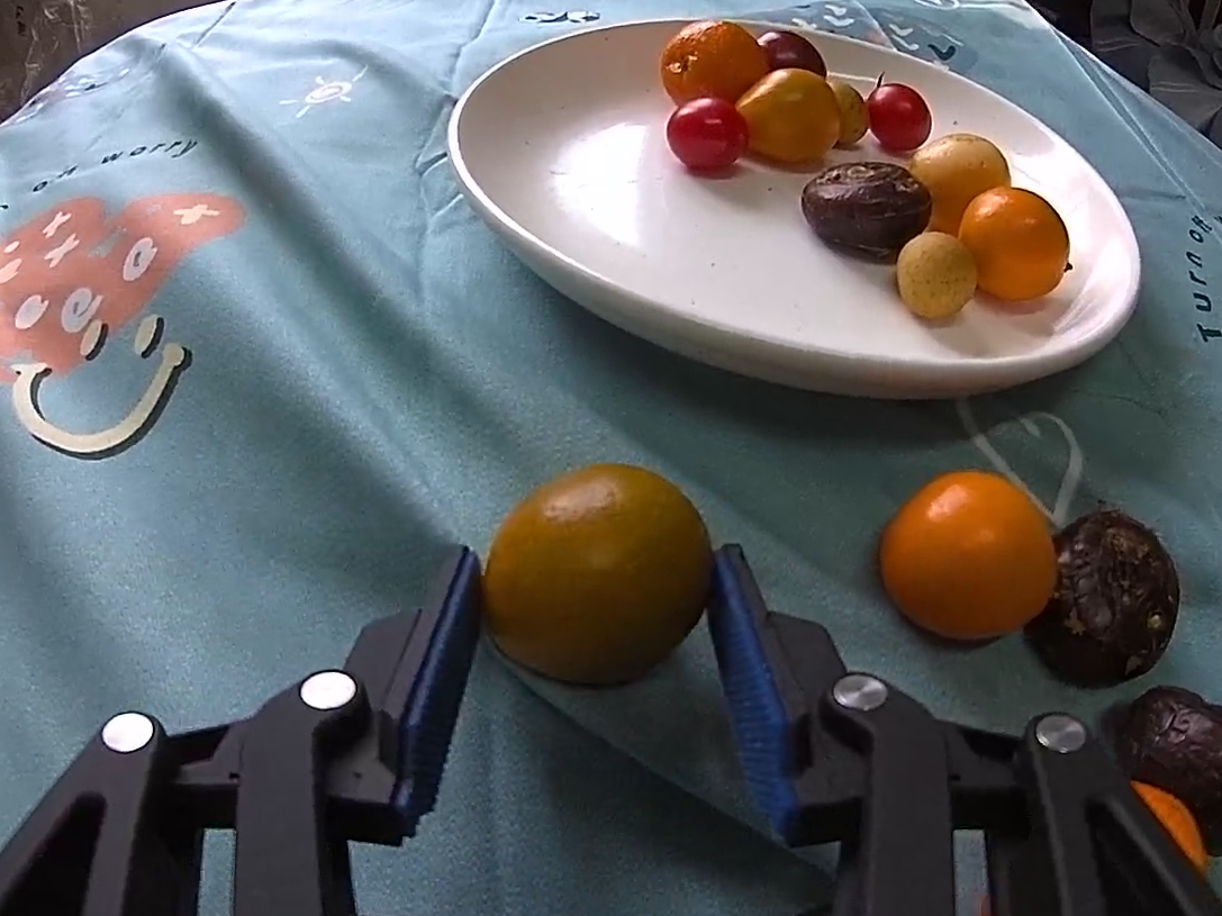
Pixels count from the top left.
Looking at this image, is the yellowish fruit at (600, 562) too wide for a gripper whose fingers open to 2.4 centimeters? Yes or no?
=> Yes
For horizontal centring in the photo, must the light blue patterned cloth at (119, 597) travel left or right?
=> Right
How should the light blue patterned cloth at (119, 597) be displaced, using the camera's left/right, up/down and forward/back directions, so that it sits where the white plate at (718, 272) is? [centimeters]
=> Right: 15.4 centimeters, up: 8.6 centimeters and forward: 7.6 centimeters
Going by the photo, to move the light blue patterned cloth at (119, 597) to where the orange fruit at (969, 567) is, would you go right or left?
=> Right
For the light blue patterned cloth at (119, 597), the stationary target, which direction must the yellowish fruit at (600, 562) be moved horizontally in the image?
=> Left
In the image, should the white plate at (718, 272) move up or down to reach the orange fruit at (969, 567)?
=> Down
